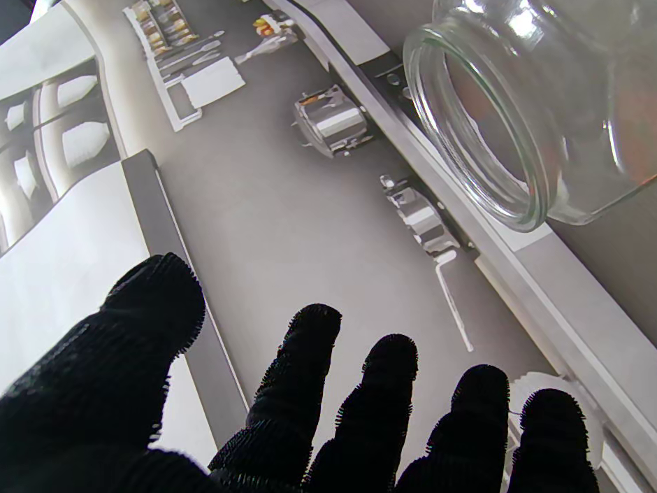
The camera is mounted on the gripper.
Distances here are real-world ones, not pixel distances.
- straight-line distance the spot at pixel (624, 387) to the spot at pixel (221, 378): 17.8 inches
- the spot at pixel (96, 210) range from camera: 23.7 inches
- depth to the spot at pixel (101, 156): 25.4 inches
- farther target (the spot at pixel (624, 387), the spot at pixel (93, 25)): The spot at pixel (93, 25)
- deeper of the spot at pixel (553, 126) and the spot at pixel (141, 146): The spot at pixel (141, 146)
